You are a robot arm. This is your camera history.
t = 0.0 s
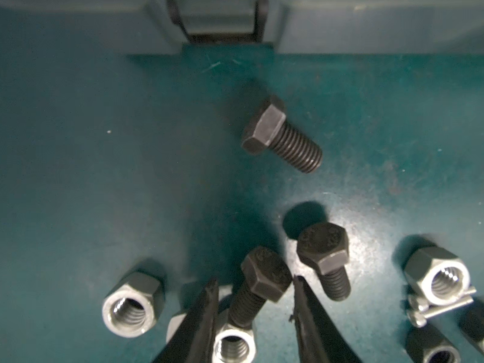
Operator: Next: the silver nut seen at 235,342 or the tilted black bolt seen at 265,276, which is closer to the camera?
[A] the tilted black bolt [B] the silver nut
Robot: A
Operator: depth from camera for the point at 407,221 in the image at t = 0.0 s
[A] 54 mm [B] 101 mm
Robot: B
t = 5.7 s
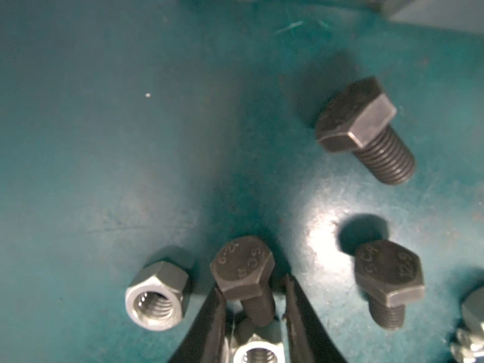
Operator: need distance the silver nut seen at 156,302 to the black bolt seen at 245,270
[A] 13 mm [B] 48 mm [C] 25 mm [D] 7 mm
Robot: B
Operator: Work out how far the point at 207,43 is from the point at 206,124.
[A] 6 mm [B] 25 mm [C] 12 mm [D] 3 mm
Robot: B
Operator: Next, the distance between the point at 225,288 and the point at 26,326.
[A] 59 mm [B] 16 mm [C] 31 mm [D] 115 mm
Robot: D
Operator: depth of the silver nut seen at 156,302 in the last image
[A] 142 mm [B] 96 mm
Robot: B
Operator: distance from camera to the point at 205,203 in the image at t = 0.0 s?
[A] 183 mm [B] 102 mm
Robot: B
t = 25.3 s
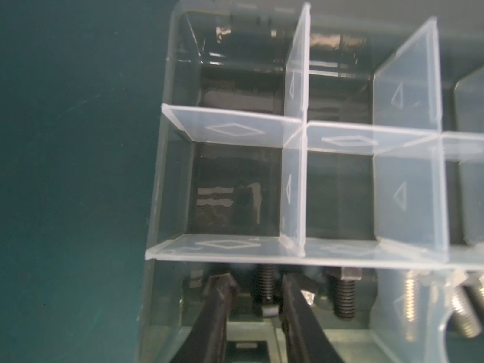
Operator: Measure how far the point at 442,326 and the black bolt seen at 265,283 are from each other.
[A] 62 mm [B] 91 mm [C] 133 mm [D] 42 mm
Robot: B
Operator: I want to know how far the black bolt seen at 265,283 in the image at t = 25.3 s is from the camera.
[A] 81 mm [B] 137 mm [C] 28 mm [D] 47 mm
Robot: B
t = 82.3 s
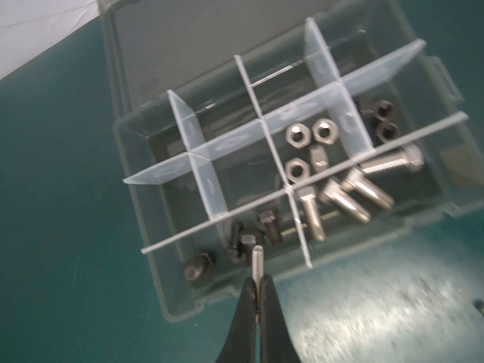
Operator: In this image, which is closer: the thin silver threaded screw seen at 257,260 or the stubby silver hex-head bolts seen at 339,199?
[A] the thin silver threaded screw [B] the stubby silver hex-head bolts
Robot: A
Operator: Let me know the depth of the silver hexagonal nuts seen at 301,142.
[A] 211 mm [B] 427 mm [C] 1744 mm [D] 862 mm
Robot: A
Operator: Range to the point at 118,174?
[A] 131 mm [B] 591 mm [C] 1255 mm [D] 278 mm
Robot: D
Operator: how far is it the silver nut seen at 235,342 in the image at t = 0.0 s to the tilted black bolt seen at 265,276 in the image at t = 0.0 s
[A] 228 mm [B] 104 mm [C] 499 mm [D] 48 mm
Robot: D
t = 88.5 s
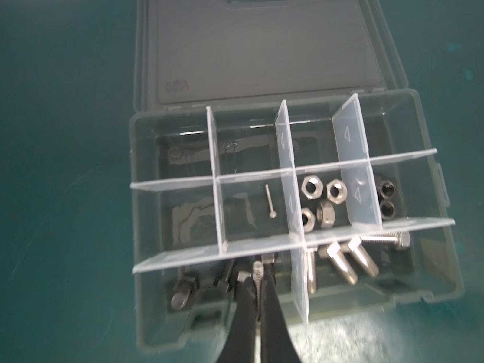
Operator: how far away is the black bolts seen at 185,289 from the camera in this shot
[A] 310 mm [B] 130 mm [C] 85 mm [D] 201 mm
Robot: D
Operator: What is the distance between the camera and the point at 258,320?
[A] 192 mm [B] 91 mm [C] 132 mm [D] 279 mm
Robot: B
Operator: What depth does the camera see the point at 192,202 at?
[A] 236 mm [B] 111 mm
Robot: A
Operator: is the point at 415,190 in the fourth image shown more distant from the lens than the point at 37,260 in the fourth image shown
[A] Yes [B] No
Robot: B
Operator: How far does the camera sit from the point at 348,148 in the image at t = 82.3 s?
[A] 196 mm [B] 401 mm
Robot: A
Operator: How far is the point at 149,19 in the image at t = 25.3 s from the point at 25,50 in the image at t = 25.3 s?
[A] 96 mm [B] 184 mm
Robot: A
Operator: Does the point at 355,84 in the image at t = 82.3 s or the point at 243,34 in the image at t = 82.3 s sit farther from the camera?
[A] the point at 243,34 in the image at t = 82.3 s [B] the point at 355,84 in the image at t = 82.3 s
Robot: A
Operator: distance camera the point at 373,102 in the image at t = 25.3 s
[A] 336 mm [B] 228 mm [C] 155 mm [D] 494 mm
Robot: C
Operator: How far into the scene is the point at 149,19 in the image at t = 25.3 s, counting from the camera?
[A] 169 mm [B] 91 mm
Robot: A
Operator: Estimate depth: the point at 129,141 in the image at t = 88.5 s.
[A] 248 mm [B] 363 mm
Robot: A
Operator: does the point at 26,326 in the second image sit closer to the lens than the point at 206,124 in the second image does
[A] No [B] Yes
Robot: A
